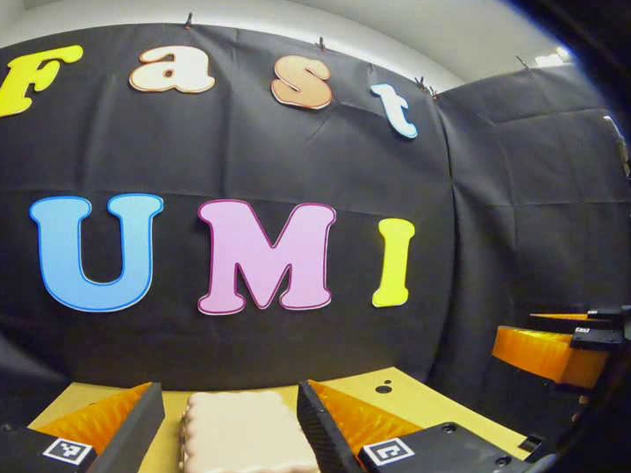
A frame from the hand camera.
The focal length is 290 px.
### i need the depth for the point at x=28, y=231
Measure in mm. Digits only.
396

### I'd like the distance from the camera to the point at x=204, y=318. Measure in mm. Digits only.
620

### Distance between the point at x=46, y=336 and the point at x=254, y=201 please
Measure in mm. Digits only.
694

### Between the point at x=227, y=467 and the point at x=204, y=318, how far is it (mm)? Digits only.
423

### The point at x=297, y=102: less than 1100 mm from camera?
yes

### i need the depth for the point at x=254, y=201
Measure in mm. Digits only.
684

### Please compare the point at x=227, y=467 and the point at x=336, y=138 and say which is nearer to the camera.
point at x=227, y=467

### Work out how far the point at x=46, y=336 is from the camera's viewpoint. Measure in mm. Digits only.
432

